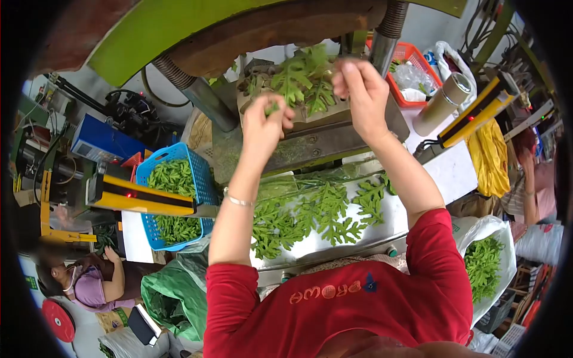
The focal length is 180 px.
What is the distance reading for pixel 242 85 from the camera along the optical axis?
374 millimetres

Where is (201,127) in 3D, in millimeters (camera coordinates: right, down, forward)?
(-444, -258, 819)

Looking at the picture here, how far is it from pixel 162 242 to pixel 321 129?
70.2cm

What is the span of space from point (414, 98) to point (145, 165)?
95.3 centimetres

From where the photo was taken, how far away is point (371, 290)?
0.219 metres

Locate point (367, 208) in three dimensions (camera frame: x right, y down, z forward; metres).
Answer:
(0.194, 0.073, 0.428)

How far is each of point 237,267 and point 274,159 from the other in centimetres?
22.7

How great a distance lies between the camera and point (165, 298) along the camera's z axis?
1.867 feet

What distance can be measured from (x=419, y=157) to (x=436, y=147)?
59mm

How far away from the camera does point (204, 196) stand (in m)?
0.574

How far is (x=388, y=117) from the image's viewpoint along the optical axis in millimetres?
364

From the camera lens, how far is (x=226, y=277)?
257 mm

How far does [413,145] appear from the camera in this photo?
440 millimetres

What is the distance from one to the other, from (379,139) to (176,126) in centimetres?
146.0

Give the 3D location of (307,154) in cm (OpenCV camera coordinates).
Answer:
(3.8, -5.2, 38.5)

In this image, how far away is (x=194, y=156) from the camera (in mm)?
596

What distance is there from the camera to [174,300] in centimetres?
60.2
